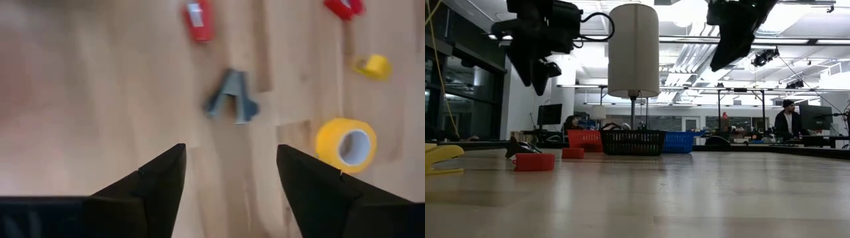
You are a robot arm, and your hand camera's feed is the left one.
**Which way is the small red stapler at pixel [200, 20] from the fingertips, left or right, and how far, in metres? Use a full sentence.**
Taken left-right from the claw, the small red stapler at pixel [200, 20] is located 0.024 metres to the left.

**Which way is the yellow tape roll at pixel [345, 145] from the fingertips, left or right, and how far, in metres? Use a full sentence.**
Taken left-right from the claw, the yellow tape roll at pixel [345, 145] is located 0.142 metres to the right.

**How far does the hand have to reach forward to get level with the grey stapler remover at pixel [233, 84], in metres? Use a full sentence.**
Moving straight along its axis, the tool tip reaches the level of the grey stapler remover at pixel [233, 84] after 0.119 metres.

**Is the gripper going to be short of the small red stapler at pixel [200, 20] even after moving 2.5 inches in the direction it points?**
yep

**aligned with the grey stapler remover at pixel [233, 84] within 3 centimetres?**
yep

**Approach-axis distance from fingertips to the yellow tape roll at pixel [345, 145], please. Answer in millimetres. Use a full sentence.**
The approach depth from the fingertips to the yellow tape roll at pixel [345, 145] is about 128 millimetres.

